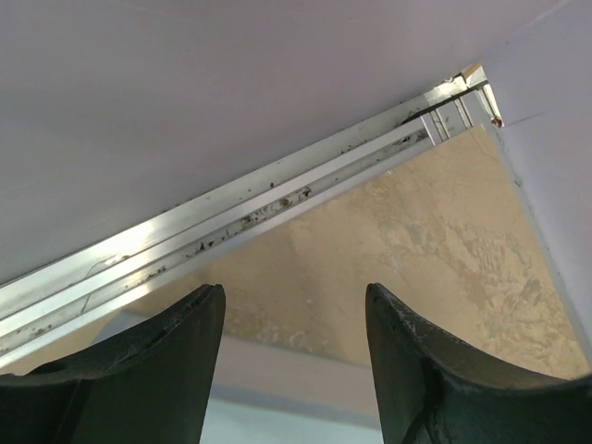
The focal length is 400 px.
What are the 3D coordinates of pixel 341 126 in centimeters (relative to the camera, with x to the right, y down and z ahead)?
(3.8, -7.8, 32.4)

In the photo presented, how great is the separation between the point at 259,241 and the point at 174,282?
0.201 ft

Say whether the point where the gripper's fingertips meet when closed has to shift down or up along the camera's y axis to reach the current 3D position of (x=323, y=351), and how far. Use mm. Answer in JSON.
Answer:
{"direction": "down", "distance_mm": 67}

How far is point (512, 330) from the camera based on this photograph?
330 millimetres

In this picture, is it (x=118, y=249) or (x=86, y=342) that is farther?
(x=118, y=249)

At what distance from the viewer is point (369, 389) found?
280 mm

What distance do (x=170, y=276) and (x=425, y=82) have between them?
25.2 cm

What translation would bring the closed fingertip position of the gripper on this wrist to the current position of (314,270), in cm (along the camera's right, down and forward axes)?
(1.4, 0.9, 13.6)

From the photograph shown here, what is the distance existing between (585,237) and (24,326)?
424 millimetres

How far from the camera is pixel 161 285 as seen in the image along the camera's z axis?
25.8cm

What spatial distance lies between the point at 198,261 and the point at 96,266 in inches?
2.70

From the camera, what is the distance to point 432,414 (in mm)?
68

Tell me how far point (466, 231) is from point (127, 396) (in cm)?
30.7

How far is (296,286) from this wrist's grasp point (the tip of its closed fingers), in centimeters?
13.3

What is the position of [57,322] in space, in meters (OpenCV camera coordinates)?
(-0.148, 0.062, 0.251)

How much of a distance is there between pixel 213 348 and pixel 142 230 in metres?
0.178

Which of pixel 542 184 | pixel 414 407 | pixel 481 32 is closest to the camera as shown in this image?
pixel 414 407

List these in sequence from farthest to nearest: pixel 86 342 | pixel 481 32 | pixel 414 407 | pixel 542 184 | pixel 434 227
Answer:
pixel 542 184
pixel 434 227
pixel 481 32
pixel 86 342
pixel 414 407

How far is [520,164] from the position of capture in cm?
35.3

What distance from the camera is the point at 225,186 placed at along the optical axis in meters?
0.312

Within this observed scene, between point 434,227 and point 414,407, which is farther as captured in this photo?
point 434,227

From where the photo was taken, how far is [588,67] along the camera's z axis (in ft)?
0.880

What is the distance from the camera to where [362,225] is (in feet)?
0.977

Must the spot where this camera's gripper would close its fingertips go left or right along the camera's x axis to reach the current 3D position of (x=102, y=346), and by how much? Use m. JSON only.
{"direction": "left", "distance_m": 0.041}

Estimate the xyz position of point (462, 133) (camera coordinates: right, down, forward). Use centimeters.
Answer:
(14.2, -7.5, 33.3)

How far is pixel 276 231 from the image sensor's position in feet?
0.916

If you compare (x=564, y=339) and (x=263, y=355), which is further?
(x=564, y=339)
